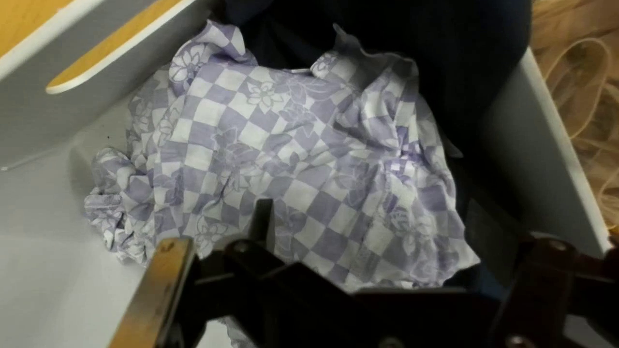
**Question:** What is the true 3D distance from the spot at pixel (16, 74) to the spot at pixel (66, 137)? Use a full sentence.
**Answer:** The distance separating the spot at pixel (16, 74) and the spot at pixel (66, 137) is roughly 0.162 metres.

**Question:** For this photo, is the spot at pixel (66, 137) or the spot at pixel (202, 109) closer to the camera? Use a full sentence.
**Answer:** Depth-wise, of the spot at pixel (66, 137) and the spot at pixel (202, 109), the nearer is the spot at pixel (202, 109).

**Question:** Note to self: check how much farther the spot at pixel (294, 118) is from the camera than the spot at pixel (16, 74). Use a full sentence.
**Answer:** Along the optical axis, the spot at pixel (294, 118) is offset behind the spot at pixel (16, 74) by 0.058 metres.

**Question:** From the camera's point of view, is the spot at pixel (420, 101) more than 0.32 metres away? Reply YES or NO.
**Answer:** NO.

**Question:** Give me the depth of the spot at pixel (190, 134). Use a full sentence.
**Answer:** From where the picture was taken, the spot at pixel (190, 134) is about 0.212 metres away.

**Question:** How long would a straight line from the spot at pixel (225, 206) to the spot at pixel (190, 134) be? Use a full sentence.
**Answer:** The distance separating the spot at pixel (225, 206) and the spot at pixel (190, 134) is roughly 0.051 metres.

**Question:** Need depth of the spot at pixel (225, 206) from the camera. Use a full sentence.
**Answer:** From where the picture was taken, the spot at pixel (225, 206) is about 0.196 metres away.

